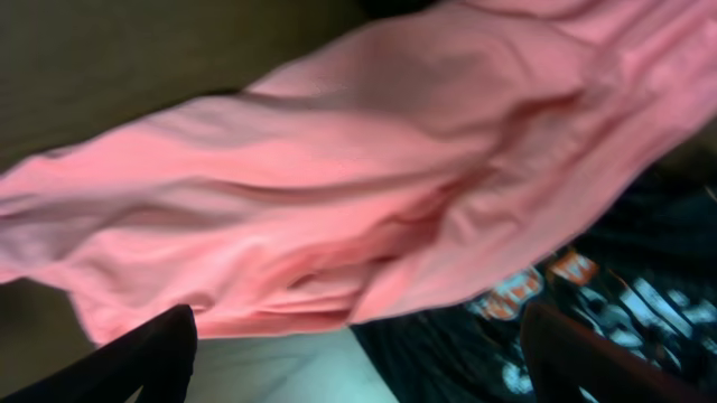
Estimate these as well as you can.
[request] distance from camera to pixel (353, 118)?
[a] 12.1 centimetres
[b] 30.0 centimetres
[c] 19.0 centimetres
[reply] b
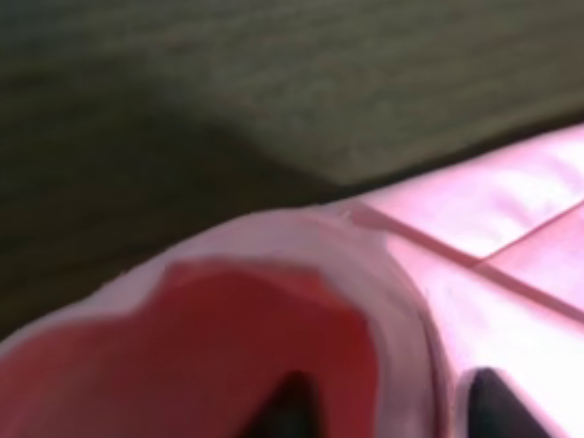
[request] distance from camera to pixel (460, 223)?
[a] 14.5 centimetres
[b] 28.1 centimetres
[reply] a
